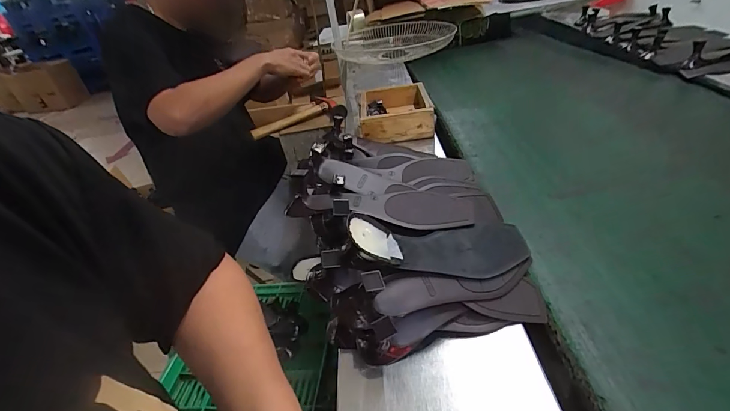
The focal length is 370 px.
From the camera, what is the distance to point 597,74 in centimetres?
103.5

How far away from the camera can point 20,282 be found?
0.549 feet

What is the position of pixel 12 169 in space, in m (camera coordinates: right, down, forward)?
(-0.169, -0.017, 0.179)

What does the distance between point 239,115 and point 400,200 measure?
0.688 meters

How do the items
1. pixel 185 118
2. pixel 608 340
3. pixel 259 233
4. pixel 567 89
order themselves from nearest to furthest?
1. pixel 608 340
2. pixel 185 118
3. pixel 259 233
4. pixel 567 89

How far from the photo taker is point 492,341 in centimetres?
38.5

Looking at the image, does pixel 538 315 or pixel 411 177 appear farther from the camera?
pixel 411 177

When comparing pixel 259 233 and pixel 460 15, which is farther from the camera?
pixel 460 15

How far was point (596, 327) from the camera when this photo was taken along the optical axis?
39.5cm

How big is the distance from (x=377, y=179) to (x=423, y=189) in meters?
0.067

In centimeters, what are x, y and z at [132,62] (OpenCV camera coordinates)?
(-48.3, -29.8, 77.6)

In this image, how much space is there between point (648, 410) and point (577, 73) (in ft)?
3.153

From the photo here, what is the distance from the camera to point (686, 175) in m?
0.582

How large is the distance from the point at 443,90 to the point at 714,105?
0.627 m

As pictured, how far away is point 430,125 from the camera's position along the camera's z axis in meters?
0.769

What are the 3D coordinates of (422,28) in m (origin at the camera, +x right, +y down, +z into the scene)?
(0.235, -0.724, 1.526)

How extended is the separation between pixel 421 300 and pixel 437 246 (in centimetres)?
7.4

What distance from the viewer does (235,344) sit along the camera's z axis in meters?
0.281

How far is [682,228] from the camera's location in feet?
1.657

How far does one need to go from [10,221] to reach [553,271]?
49.7 cm

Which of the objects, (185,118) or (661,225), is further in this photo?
(185,118)

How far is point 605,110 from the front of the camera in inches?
34.66

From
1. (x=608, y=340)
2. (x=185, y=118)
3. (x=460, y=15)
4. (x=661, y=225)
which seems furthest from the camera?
(x=460, y=15)
